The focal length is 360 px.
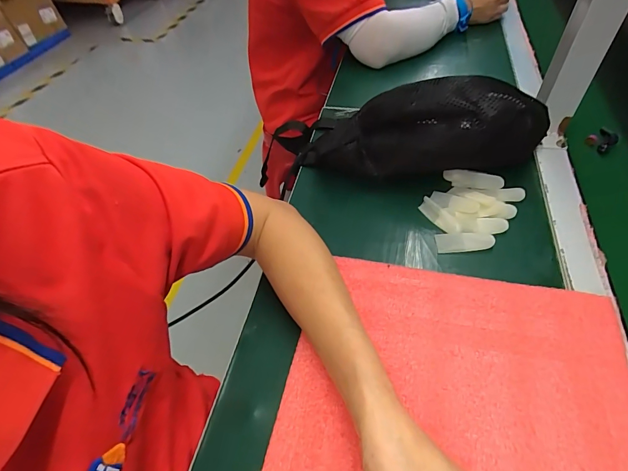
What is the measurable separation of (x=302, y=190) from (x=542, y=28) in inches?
32.75

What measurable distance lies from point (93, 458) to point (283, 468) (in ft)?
0.385

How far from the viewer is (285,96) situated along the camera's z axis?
877 millimetres

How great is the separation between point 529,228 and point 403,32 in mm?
467

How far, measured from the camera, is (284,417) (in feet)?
0.917

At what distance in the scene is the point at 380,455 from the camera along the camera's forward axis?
0.201 m

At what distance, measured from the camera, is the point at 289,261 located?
30.4 centimetres

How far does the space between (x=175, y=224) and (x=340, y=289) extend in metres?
0.132

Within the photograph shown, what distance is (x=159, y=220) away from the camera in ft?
0.865

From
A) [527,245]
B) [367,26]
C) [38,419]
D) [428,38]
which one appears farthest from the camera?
[428,38]

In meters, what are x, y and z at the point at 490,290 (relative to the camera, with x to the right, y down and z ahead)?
(0.163, 0.051, 0.321)

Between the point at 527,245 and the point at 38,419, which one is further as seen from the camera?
the point at 527,245

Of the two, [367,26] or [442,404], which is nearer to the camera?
[442,404]

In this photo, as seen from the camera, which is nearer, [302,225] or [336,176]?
[302,225]

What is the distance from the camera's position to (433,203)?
15.68 inches

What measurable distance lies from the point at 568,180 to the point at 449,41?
0.393 metres

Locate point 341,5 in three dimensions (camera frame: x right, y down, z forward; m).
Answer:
(0.047, -0.386, 0.605)

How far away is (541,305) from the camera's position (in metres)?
0.305

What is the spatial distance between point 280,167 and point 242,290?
0.578 m

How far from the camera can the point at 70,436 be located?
0.208m

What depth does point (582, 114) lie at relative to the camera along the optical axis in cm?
42.2

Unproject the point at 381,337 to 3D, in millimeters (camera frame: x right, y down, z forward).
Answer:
(59, 89, 309)

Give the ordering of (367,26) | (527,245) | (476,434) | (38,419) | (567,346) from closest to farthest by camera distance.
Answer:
(38,419), (476,434), (567,346), (527,245), (367,26)
